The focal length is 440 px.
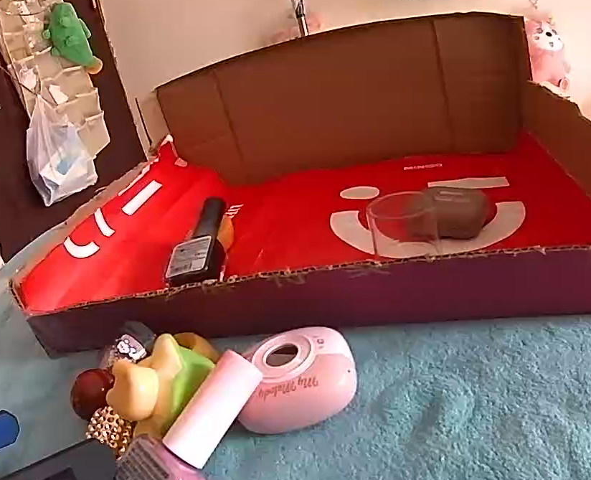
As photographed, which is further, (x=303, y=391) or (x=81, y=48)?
(x=81, y=48)

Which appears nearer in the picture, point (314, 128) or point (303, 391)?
point (303, 391)

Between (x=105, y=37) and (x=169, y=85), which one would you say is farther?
(x=105, y=37)

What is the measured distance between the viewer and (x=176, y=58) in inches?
56.59

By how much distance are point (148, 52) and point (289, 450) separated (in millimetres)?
1599

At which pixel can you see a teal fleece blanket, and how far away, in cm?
(488, 437), 12.9 cm

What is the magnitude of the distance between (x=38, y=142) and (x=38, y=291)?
98.2 cm

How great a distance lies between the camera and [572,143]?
230 mm

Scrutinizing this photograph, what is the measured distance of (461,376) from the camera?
0.159 meters

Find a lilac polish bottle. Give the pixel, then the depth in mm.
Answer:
[194, 437], 135 mm

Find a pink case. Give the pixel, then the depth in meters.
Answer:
(298,379), 0.151 meters

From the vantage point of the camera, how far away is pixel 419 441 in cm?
13.6

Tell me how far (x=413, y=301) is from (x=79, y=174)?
115.6 cm

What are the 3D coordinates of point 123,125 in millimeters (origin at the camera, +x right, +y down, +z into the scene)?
(-620, -445, 1484)

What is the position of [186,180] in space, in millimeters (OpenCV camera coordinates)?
(-111, -64, 439)

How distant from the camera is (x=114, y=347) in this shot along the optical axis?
0.206m

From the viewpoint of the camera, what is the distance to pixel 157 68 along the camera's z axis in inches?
57.60

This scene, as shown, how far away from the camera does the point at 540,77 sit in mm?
1155

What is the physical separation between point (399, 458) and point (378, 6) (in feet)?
4.570

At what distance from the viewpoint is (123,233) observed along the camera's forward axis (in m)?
0.353
